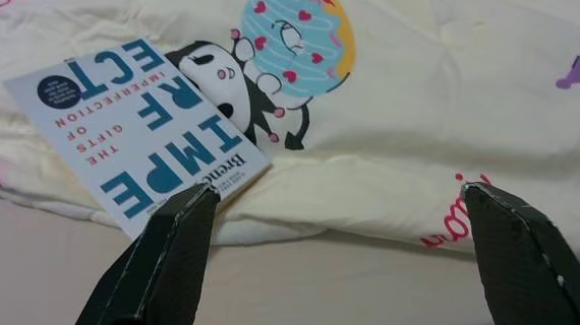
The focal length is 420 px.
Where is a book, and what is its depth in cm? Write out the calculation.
Location: (140, 137)
Opposite edges: (77, 176), (187, 80)
Size in pixels = sqrt((187 - 77)^2 + (176 - 80)^2) = 146 px
Physical size ≈ 13.7 cm
Distance = focal length * physical size / size in pixels = 420 * 13.7 / 146 = 39.4 cm
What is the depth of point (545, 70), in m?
0.373
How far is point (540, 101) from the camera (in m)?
0.360
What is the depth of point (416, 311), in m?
0.365
